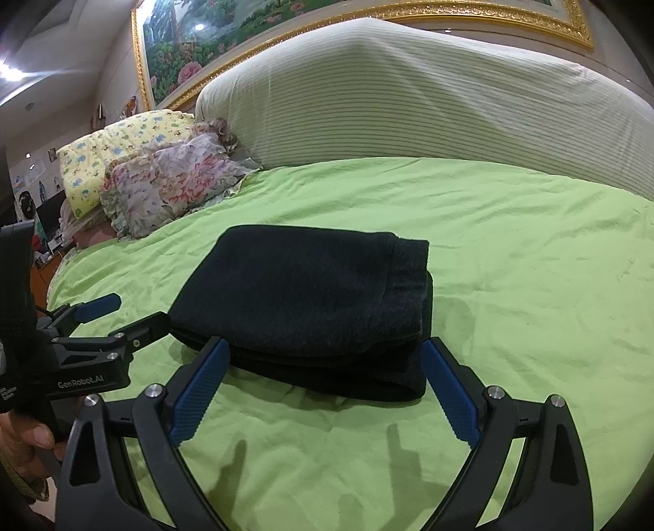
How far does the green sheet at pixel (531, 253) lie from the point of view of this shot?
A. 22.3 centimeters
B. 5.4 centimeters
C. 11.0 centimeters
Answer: A. 22.3 centimeters
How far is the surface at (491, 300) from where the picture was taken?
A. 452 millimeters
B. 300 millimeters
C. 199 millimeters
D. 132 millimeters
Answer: C. 199 millimeters
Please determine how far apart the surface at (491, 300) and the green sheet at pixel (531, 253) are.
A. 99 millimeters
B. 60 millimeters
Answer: A. 99 millimeters
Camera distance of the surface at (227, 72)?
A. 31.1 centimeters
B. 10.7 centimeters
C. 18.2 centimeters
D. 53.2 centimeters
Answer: D. 53.2 centimeters
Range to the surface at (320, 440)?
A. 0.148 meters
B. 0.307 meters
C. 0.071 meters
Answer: A. 0.148 meters
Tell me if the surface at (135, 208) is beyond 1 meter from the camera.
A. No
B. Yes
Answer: A. No
